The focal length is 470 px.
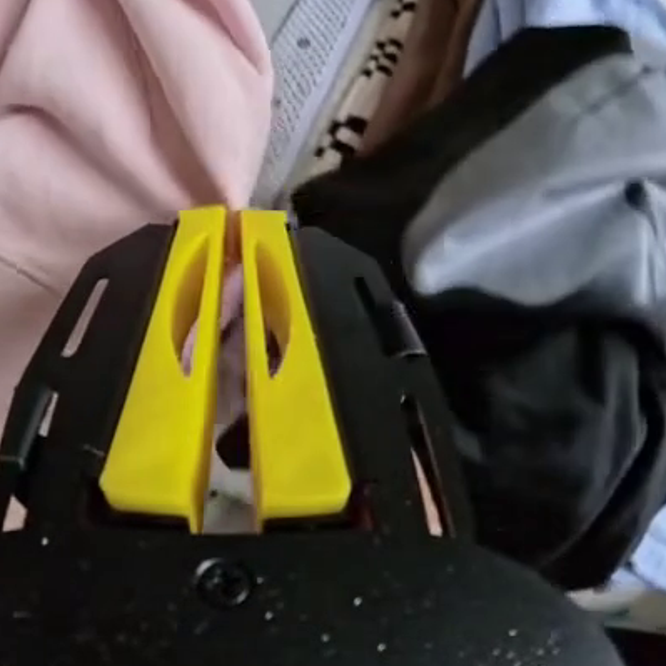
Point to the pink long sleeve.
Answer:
(30, 94)

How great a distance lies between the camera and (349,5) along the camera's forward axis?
48.9cm

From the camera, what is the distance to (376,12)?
1.613 feet

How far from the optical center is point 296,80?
1.516 feet

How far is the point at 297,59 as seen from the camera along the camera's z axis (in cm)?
46.7

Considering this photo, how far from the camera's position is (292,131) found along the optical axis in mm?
452

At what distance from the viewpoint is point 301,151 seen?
452 mm

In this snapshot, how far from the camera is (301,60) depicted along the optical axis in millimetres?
467

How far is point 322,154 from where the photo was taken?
0.45 meters
